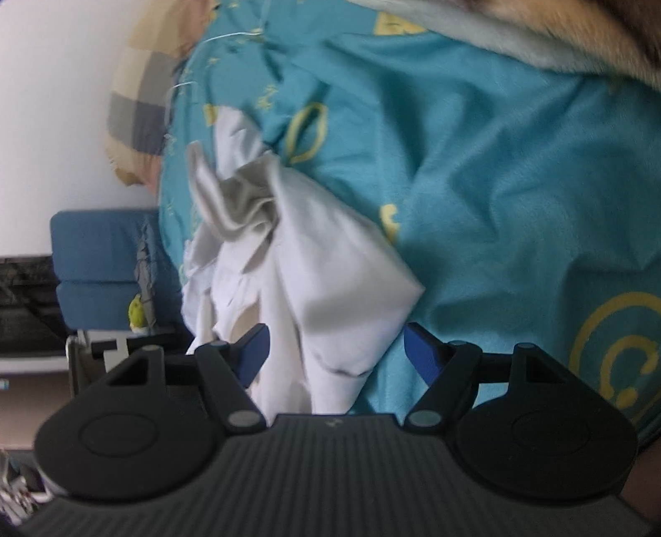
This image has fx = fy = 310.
Between the blue chair seen at (102, 265) and the spot at (123, 58), the one closer to the camera is the spot at (123, 58).
The distance from the blue chair seen at (102, 265) to the spot at (227, 46) is 50 inches.
The spot at (320, 60) and the spot at (292, 154) differ in depth, and the closer of them is the spot at (320, 60).
The image puts the spot at (428, 125) at a depth of 7 inches.
Of the spot at (227, 46) and the spot at (297, 215), the one farther from the camera is the spot at (227, 46).
From the lens, the spot at (258, 164) is about 9 inches away.
